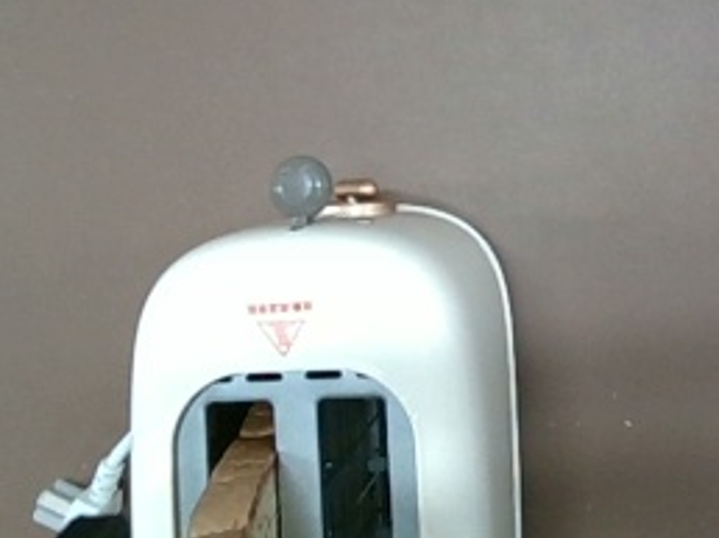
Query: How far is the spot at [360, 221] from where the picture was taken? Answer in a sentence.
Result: Its depth is about 434 mm.
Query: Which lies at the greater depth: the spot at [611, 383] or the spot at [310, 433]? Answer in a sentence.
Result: That would be the spot at [611, 383].
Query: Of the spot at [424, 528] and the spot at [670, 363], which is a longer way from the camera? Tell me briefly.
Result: The spot at [670, 363], by depth.
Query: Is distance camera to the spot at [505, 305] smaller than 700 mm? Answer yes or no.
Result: yes
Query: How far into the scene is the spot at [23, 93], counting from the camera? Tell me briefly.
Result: About 597 mm.
